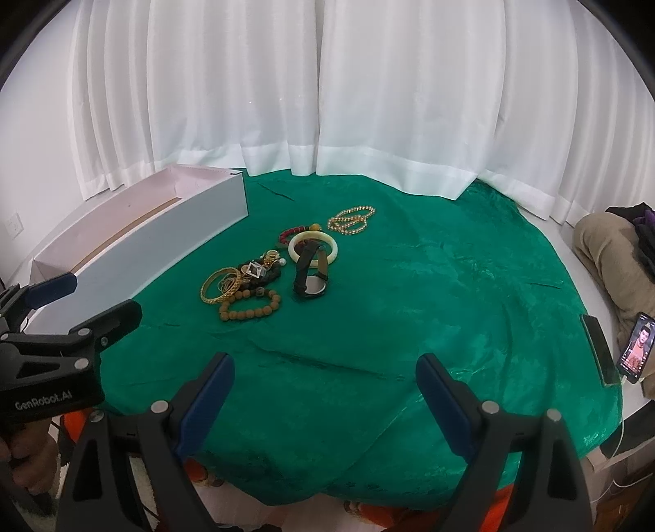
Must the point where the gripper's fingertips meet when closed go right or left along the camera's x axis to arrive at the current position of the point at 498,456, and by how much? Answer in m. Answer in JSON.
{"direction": "right", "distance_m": 0.046}

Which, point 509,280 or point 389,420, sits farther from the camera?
point 509,280

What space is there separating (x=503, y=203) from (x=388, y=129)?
0.401 m

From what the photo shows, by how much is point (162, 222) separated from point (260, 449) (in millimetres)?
342

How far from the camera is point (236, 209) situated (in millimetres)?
458

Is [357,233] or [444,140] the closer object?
[357,233]

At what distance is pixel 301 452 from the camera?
0.599 feet

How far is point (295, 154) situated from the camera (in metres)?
0.623

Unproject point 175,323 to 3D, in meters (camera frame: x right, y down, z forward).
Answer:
(-0.193, 0.051, 0.280)

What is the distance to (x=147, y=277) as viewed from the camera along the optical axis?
33.1 cm

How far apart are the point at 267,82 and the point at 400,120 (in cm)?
37.4

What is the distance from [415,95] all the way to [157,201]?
0.704 metres

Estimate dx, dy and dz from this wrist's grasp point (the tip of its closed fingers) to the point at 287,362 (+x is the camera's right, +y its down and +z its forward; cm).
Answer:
(-4.0, 4.6, 12.2)

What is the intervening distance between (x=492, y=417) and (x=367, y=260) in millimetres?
331

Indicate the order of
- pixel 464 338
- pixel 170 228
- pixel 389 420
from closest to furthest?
1. pixel 389 420
2. pixel 464 338
3. pixel 170 228

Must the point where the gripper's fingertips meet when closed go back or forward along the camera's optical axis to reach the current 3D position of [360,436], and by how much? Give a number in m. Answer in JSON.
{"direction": "forward", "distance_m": 0.065}

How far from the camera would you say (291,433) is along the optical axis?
195 millimetres

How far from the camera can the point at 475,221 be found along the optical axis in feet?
1.636

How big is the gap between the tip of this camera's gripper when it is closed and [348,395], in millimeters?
122

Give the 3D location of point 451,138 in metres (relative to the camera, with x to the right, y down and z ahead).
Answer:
(0.310, -0.357, 0.484)

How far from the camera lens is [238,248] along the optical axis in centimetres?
40.5

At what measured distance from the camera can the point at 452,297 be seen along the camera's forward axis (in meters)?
0.319

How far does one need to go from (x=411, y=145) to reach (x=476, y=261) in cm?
33.3

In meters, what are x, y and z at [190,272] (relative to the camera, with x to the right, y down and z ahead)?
(-0.214, -0.018, 0.358)

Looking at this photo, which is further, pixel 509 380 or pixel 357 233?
pixel 357 233

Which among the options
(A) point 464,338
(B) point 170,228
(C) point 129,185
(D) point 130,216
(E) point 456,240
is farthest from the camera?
(C) point 129,185

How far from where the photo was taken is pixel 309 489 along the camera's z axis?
158 millimetres
